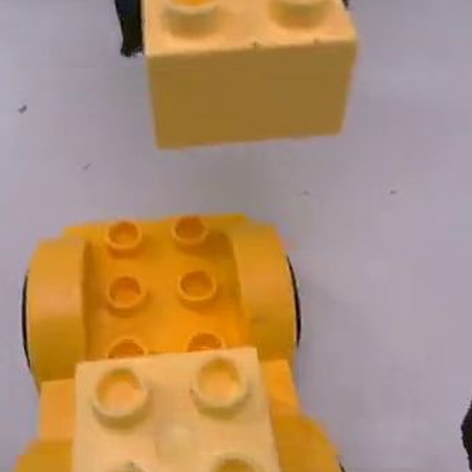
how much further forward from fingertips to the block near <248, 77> About 1.5 cm along the axis.
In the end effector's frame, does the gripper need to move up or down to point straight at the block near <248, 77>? Shift up.
